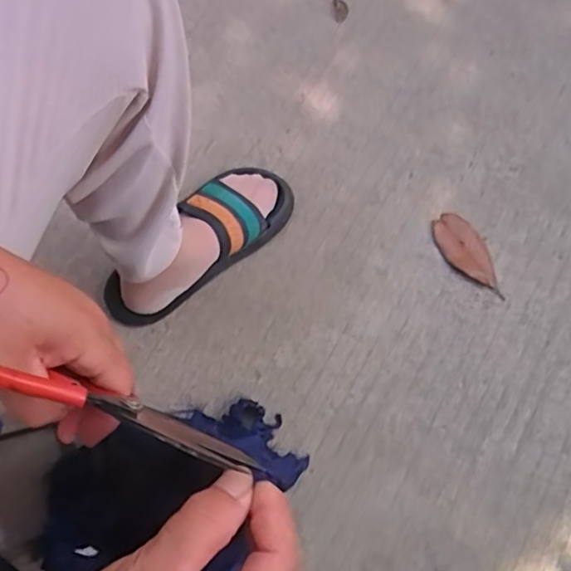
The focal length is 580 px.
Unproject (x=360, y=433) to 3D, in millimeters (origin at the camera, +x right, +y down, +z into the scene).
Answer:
(93, 182, 714)

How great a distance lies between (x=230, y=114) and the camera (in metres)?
0.865

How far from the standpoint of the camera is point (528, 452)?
701 mm

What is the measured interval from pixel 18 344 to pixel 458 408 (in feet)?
1.874

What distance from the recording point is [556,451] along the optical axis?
706 millimetres

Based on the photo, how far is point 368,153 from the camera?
2.691 feet

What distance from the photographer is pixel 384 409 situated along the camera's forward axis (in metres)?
0.721

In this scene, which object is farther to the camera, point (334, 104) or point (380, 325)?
point (334, 104)

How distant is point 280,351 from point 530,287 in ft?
1.132

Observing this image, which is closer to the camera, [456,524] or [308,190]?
[456,524]

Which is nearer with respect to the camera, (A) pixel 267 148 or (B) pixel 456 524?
(B) pixel 456 524

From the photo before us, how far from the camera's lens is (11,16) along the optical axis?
0.315 metres

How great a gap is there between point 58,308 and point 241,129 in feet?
2.008

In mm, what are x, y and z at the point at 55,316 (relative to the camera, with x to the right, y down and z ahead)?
(-115, 16, 289)

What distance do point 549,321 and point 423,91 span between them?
0.366 metres

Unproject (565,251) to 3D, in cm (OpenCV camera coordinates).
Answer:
(38.4, -4.7, 79.4)

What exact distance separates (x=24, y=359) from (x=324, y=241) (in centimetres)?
55.0

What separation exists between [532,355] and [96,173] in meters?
0.576

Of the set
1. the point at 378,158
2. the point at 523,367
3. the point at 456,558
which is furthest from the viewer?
the point at 378,158

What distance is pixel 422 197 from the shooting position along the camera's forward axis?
80.6cm

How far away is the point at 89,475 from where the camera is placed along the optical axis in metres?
0.592

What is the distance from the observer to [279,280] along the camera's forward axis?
77.2cm

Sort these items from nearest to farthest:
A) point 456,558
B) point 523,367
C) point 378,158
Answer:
point 456,558, point 523,367, point 378,158
